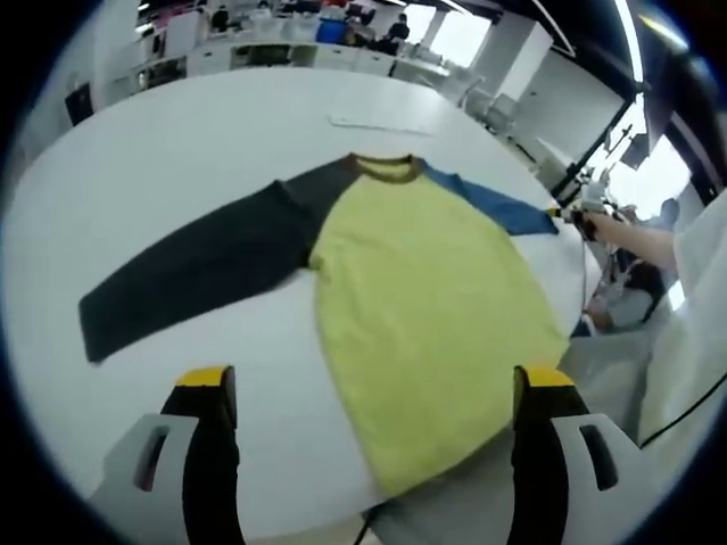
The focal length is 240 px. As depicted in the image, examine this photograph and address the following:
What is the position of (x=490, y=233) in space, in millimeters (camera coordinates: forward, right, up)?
(366, 216, 65)

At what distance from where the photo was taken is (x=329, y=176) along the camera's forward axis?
33.2cm

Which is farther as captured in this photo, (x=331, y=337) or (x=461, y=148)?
(x=461, y=148)

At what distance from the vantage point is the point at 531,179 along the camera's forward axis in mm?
652

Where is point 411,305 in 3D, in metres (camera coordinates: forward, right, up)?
(0.256, 0.052, -0.036)

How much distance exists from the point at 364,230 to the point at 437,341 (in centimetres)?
15.6

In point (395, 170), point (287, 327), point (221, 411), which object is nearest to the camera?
point (221, 411)

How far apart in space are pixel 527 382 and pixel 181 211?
36.5 cm

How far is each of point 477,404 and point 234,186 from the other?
0.402 metres

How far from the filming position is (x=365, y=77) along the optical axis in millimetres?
760

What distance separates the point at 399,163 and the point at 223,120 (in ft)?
1.251

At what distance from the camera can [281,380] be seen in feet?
0.605

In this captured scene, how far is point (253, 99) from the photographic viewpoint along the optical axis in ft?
1.441

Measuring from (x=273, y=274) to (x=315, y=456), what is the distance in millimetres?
177

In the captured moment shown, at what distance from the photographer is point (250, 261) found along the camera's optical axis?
233mm

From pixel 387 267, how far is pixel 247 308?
0.157m

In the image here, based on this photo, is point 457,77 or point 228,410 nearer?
point 228,410

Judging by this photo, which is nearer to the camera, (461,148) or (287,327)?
(287,327)

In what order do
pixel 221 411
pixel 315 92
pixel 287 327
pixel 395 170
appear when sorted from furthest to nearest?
pixel 315 92
pixel 395 170
pixel 287 327
pixel 221 411

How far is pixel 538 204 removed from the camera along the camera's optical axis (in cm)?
54.6

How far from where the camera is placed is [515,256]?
0.359 meters

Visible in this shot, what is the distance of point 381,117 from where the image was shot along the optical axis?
518 mm

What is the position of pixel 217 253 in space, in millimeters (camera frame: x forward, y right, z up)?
(225, -157, 20)
